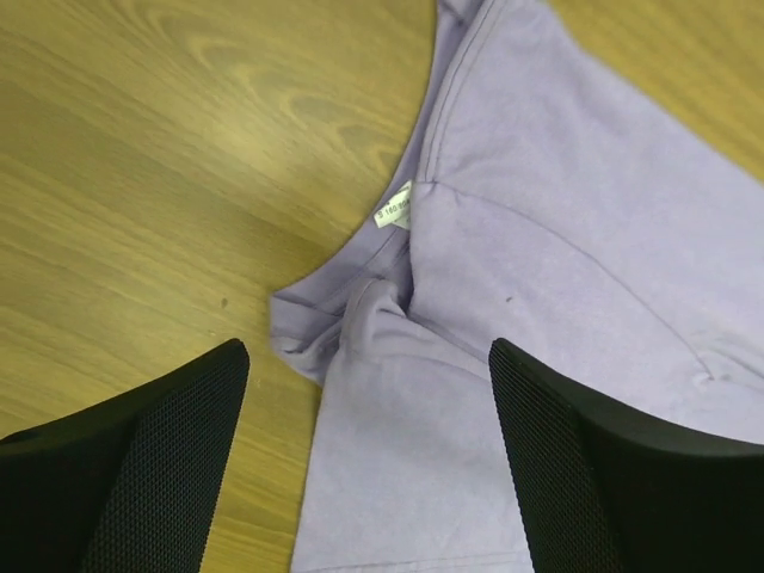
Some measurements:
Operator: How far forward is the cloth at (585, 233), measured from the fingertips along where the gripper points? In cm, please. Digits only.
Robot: 11
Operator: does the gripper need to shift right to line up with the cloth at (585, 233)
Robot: Yes
